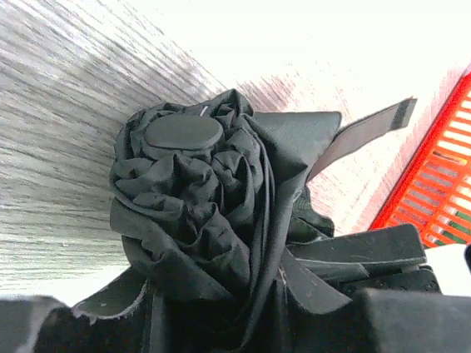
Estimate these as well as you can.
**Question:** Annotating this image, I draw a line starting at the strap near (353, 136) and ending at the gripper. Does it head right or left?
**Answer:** left

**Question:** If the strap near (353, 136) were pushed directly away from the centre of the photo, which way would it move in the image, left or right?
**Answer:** right

